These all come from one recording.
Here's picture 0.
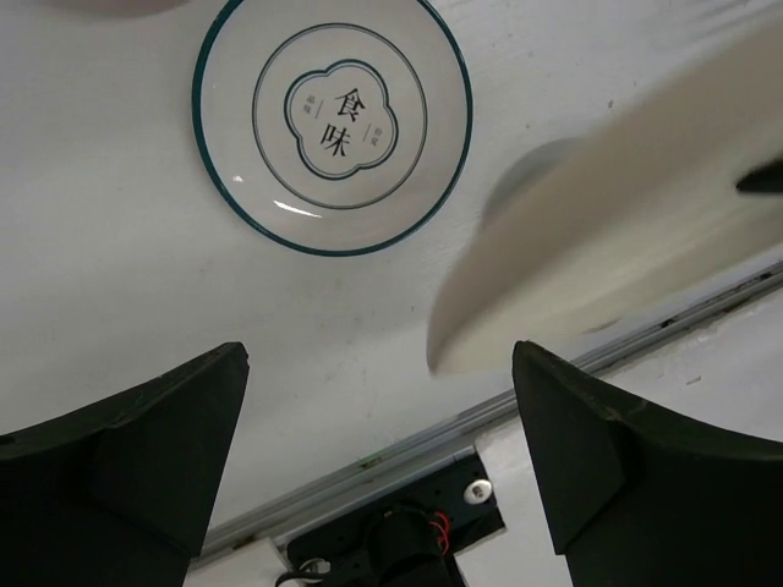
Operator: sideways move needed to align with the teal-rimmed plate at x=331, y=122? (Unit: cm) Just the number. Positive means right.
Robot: -3.6
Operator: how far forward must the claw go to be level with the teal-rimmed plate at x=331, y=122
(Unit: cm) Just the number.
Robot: 20.9
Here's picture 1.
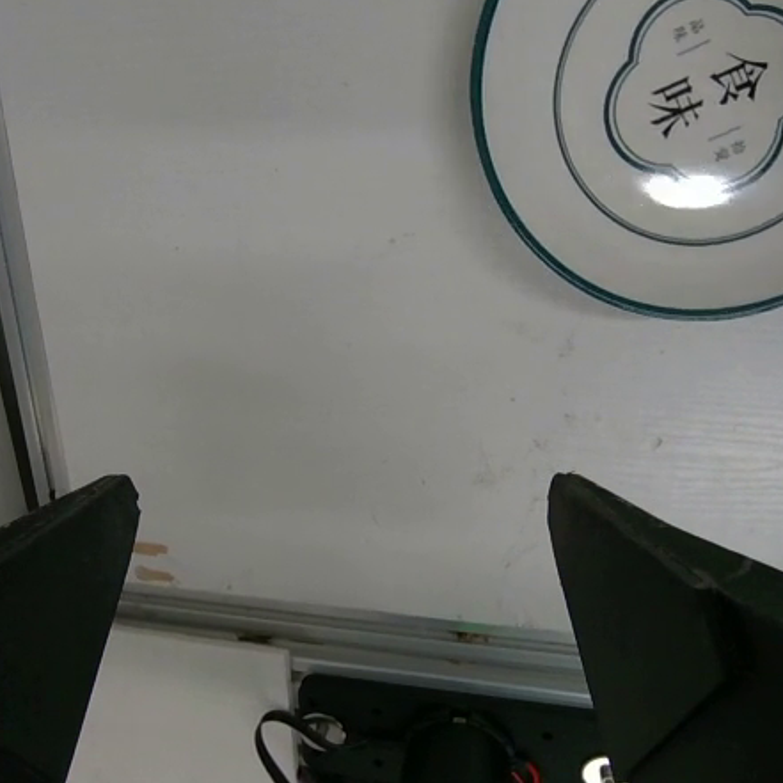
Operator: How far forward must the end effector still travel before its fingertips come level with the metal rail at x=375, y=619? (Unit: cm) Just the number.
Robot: 8.0
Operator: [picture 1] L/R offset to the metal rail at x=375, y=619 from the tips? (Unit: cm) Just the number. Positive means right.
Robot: 1.3
